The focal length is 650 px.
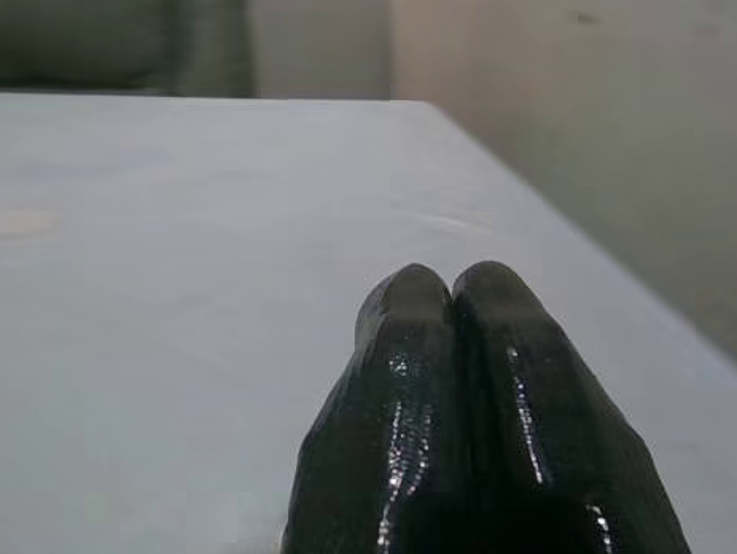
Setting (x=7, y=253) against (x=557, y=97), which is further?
(x=557, y=97)

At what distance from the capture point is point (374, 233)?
43.0cm

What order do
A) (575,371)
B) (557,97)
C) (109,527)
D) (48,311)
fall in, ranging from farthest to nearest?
(557,97) → (48,311) → (109,527) → (575,371)

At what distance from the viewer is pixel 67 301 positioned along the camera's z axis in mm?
336

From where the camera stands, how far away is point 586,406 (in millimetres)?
65

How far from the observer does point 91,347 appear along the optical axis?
0.992ft

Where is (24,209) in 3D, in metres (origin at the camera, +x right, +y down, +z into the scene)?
(-0.229, -0.045, 0.434)

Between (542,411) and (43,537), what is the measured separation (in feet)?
0.66

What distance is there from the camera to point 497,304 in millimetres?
79

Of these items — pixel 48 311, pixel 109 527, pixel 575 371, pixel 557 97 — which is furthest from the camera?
pixel 557 97

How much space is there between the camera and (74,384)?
27.9 centimetres

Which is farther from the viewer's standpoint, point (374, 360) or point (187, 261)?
point (187, 261)

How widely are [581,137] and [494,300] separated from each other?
0.82 meters

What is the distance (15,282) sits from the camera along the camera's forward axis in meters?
0.35

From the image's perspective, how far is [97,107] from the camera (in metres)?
0.91

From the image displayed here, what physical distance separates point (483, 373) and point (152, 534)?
178 millimetres

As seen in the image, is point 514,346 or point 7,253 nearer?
point 514,346

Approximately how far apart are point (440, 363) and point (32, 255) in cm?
37.0

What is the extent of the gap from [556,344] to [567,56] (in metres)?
0.86

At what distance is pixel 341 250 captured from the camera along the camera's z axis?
0.40m

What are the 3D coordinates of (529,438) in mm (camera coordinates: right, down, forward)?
(16, 16, 63)

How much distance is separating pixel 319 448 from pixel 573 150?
849 millimetres

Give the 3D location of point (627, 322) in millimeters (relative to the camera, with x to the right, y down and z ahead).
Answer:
(134, 23, 329)
